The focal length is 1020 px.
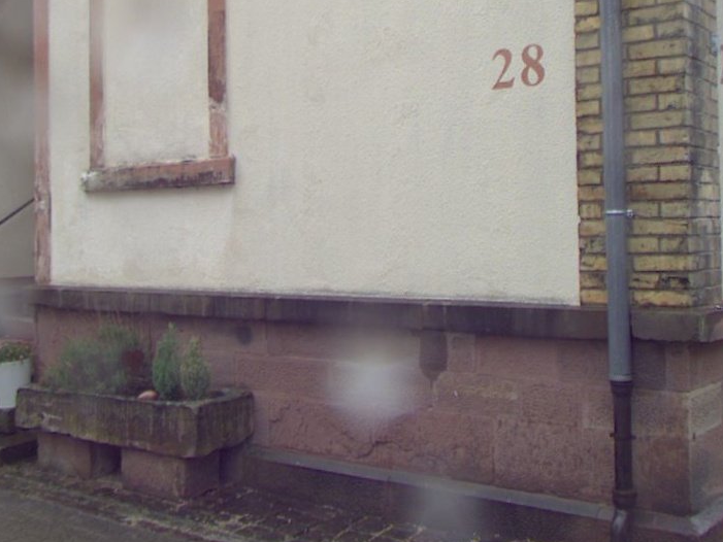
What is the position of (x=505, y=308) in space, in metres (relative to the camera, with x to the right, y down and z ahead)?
(0.72, 0.18, 5.36)

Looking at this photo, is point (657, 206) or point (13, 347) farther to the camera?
point (13, 347)

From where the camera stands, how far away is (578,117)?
5179 millimetres

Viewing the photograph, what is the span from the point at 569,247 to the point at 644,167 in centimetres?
54

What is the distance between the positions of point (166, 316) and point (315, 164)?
1.55 m

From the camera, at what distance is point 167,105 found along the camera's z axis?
269 inches

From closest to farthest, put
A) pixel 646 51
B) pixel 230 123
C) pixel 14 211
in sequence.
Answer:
1. pixel 646 51
2. pixel 230 123
3. pixel 14 211

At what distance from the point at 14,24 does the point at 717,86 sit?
6.39 metres

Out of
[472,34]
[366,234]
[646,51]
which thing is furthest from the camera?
[366,234]

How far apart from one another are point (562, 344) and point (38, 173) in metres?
4.28

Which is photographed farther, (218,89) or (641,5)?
(218,89)

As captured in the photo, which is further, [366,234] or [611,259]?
[366,234]

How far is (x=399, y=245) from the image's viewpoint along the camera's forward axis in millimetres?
5802

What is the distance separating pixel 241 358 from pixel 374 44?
2.06 m

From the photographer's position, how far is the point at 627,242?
194 inches

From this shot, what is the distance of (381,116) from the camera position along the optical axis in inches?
231

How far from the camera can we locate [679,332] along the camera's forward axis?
15.9ft

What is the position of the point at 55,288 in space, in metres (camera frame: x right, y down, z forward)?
(-2.28, 0.13, 7.42)

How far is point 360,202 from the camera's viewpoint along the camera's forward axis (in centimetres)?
596

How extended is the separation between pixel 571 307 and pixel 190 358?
243 centimetres

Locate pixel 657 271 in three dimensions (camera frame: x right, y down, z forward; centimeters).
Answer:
(136, 0, 495)

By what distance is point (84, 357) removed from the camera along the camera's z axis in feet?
21.4

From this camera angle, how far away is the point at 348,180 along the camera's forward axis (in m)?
5.98
